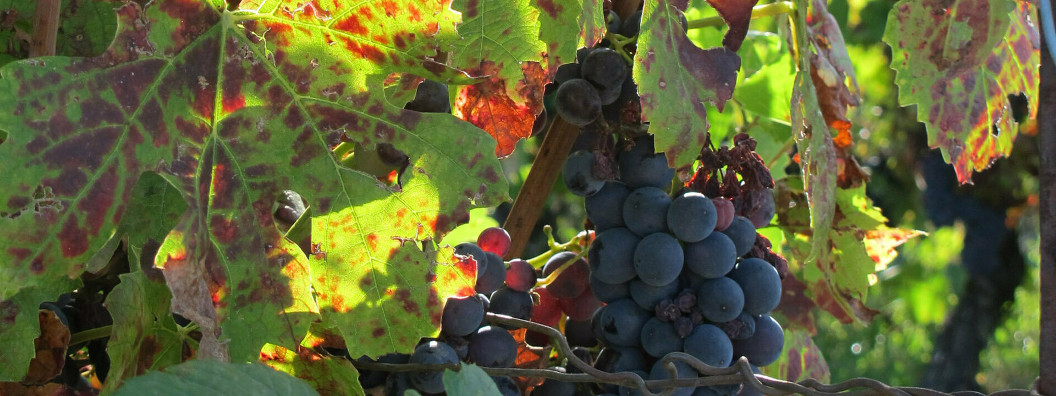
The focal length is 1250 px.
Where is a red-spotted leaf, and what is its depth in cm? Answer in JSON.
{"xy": [502, 104], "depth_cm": 35.4}
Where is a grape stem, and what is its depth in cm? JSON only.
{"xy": [555, 245], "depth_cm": 41.9}
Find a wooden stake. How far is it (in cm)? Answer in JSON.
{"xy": [539, 184], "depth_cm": 40.0}
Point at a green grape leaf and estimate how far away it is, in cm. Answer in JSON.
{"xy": [842, 253], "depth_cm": 44.7}
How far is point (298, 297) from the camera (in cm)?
31.8
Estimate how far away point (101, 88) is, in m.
0.302
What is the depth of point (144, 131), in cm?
30.7
